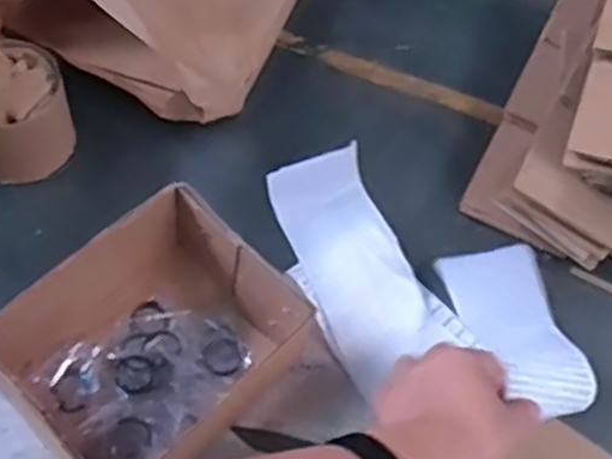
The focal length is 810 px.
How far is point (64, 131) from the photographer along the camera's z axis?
678 millimetres

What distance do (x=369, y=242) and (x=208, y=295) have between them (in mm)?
136

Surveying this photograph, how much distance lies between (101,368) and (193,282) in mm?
101

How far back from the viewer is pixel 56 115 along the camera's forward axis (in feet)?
2.168

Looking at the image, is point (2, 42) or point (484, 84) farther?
point (484, 84)

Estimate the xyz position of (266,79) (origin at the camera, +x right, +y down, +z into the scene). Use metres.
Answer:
(-0.037, -0.141, 0.757)

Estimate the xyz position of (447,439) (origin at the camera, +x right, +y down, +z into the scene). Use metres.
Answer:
(0.080, 0.119, 0.477)

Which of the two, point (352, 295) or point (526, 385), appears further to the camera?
point (352, 295)

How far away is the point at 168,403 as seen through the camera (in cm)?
60.2

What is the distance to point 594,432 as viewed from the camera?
636 millimetres

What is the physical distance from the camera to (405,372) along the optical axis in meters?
0.558

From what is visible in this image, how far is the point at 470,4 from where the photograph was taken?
2.733ft

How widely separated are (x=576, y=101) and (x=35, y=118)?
0.445 metres

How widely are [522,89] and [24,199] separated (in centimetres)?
45.9

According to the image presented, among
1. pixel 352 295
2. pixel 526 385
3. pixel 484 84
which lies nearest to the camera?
pixel 526 385

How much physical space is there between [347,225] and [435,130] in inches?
5.89

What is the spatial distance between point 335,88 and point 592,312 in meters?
0.297

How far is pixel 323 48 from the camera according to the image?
31.34 inches

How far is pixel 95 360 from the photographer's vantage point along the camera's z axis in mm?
598

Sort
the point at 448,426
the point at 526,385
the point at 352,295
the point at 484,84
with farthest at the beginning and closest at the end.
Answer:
the point at 484,84, the point at 352,295, the point at 526,385, the point at 448,426

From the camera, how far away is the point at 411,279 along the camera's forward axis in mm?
660

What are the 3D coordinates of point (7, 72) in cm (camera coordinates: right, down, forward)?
(-24.8, -13.1, 65.7)
